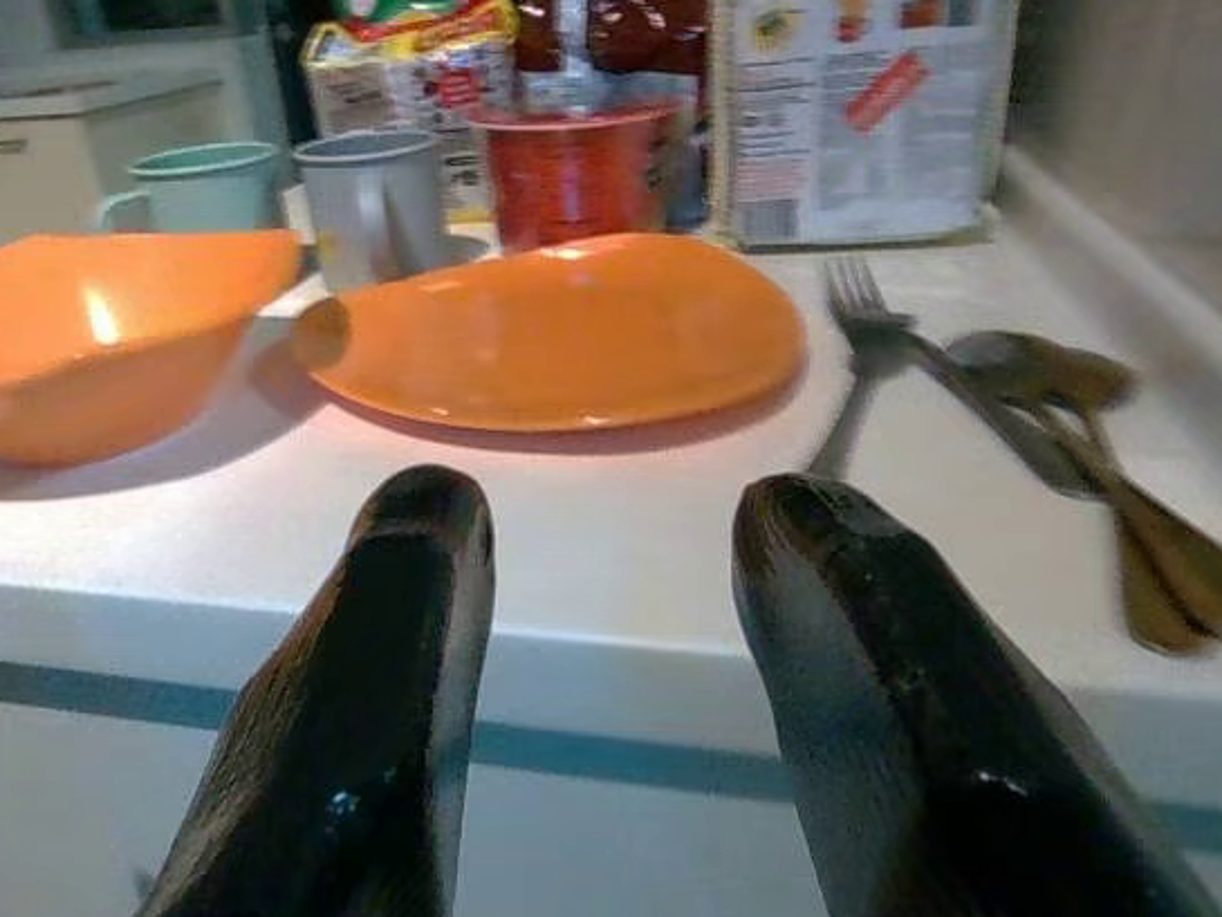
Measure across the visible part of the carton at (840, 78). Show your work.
Physical size ≈ 14.4 cm
Endpoints: (714, 78), (1010, 78)
Apparent size = 1010 - 714 = 296 px
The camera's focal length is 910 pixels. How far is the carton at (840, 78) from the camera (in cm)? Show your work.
Depth = focal length · physical size / apparent size = 910 · 14.4 / 296 = 44.3 cm
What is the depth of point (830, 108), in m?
0.464
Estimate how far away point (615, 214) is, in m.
0.506
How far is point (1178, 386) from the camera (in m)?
0.300
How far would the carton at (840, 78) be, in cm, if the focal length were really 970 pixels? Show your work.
Depth = focal length · physical size / apparent size = 970 · 14.4 / 296 = 47.2 cm
